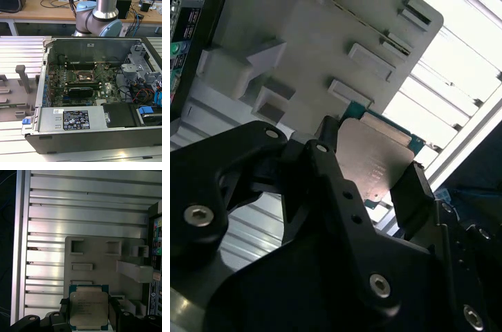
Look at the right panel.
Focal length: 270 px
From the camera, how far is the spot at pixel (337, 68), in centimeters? Approximately 32.4cm.
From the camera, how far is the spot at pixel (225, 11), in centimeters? Approximately 30.5cm.
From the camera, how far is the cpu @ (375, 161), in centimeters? Approximately 14.3cm.
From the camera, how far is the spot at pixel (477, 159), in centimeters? Approximately 120.5cm.
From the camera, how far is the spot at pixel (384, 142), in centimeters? Approximately 13.7cm.
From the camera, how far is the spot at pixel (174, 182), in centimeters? Approximately 6.8cm.
